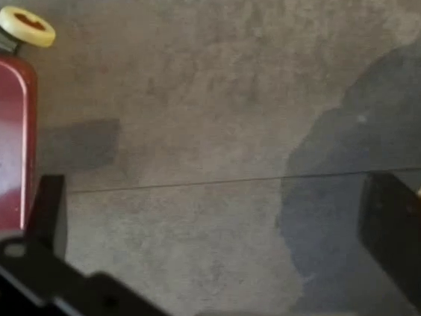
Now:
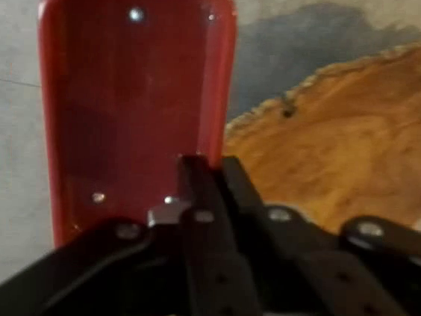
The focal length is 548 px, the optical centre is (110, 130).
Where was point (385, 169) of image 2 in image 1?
out of view
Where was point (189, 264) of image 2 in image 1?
on the gripper
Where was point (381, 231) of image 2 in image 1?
on the gripper
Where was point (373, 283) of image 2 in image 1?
on the gripper
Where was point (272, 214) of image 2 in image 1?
on the gripper
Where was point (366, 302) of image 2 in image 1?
on the gripper
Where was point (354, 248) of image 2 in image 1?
on the gripper
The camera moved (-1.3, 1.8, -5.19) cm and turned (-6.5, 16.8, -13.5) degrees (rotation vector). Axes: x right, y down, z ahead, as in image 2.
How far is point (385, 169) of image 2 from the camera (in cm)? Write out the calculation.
Same point in image 1: out of view, so can't triangulate
Estimated depth ≈ 41.4 cm
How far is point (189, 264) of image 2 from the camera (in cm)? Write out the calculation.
Same point in image 1: it moves with the camera, so can't triangulate
Estimated depth ≈ 10.1 cm
